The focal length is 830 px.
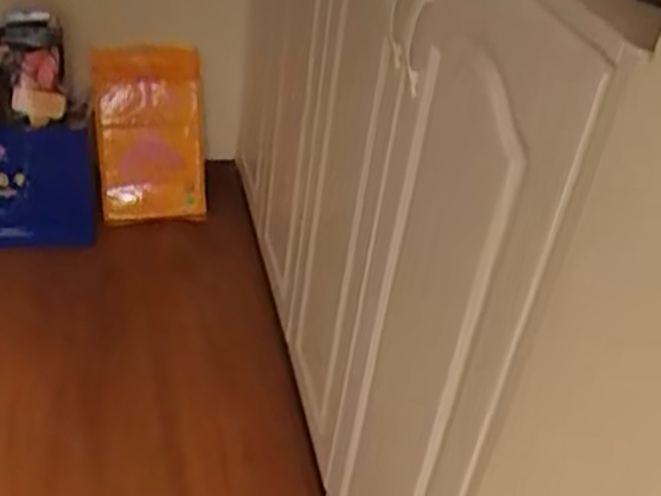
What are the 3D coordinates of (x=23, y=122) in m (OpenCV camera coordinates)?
(-0.604, -0.246, 1.612)

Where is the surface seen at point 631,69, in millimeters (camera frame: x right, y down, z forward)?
(206, -122, 577)

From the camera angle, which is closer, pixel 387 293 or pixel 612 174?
pixel 612 174

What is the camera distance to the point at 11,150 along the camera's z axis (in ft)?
5.375

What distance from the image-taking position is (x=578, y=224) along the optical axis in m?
0.801

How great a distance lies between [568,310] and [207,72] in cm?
110.0

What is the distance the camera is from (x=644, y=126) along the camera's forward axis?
62.5 centimetres

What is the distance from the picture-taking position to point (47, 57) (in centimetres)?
155.5

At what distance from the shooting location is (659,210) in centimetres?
70.4

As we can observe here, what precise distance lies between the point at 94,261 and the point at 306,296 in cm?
55.7

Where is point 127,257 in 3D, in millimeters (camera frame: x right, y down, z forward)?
(-433, 21, 1762)

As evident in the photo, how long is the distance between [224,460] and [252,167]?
0.622 meters

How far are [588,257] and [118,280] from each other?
1153 mm

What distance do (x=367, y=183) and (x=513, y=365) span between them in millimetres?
315

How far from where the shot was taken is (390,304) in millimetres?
1165

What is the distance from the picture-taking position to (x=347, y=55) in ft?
3.610

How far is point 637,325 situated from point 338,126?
53.1 cm

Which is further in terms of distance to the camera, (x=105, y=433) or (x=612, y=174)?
(x=105, y=433)

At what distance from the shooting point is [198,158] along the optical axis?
5.967 ft

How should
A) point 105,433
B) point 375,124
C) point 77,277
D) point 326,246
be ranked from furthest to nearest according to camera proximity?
point 77,277
point 105,433
point 326,246
point 375,124

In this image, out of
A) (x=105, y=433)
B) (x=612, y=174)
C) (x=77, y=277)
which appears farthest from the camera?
(x=77, y=277)

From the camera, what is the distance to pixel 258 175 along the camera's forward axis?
1682mm

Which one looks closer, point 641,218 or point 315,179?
point 641,218
